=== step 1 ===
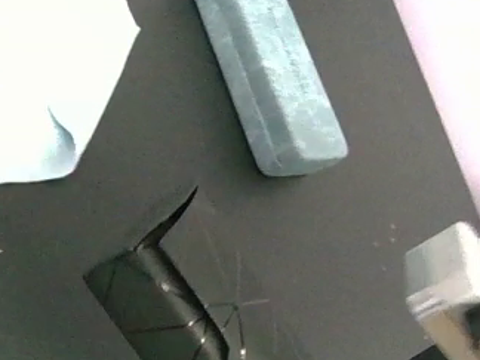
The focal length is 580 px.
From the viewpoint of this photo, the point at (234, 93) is 39.2 cm away.
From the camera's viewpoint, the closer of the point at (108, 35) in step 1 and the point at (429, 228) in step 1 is the point at (108, 35) in step 1.
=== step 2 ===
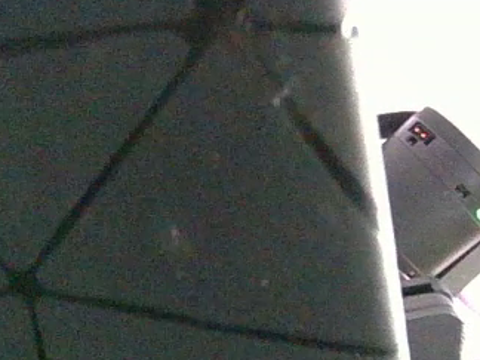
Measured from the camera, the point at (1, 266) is 6.0 cm away.
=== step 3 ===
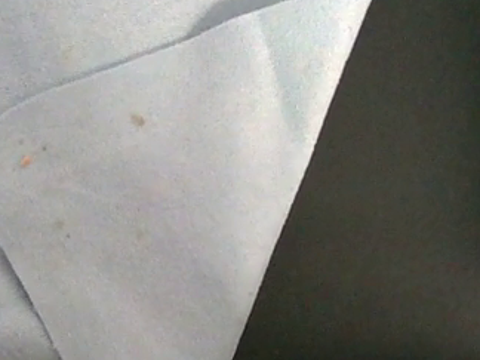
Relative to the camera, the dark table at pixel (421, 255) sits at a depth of 13.9 cm.
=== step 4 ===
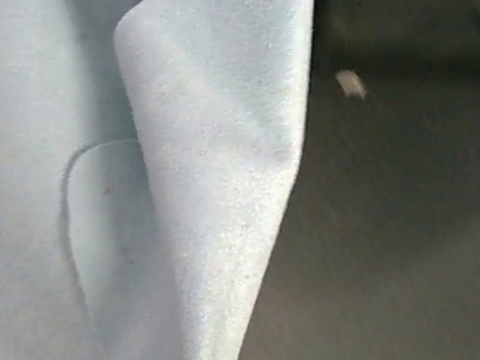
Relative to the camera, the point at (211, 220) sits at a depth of 9.9 cm.
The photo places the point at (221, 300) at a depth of 9.9 cm.
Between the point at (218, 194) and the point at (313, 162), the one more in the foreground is the point at (218, 194).
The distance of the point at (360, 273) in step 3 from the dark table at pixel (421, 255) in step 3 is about 2.0 cm.
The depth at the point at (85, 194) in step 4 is 10.4 cm.
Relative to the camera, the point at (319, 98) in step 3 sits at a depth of 11.1 cm.
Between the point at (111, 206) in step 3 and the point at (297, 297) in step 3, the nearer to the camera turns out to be the point at (111, 206) in step 3.
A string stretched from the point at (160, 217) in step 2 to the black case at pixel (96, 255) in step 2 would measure 0.8 cm.
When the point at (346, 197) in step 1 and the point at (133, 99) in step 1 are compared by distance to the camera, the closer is the point at (133, 99) in step 1.
